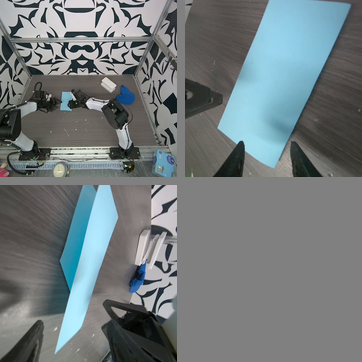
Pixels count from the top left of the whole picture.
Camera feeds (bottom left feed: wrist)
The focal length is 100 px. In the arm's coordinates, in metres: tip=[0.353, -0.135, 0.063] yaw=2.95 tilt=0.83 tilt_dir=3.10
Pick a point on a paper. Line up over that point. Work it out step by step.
Paper: pixel (91, 254)
Where the gripper would land: (44, 302)
Gap right in the picture ~ 0.096 m
Gap up in the picture ~ 0.044 m
Picture right, in the arm's axes = (cos(yaw), sin(yaw)) = (cos(2.95), sin(2.95)) = (-0.982, 0.190)
Picture up, in the arm's axes = (-sin(yaw), cos(yaw)) = (-0.190, -0.982)
Move = gap right * picture right + gap up * picture up = 0.096 * (-0.982, 0.190) + 0.044 * (-0.190, -0.982) = (-0.103, -0.025) m
Target = tip + move = (0.353, -0.135) + (-0.103, -0.025) = (0.250, -0.160) m
Distance to move = sqrt((-0.103)**2 + (-0.025)**2) = 0.106 m
Already lined up (within 0.02 m)? 0.106 >= 0.02, so no
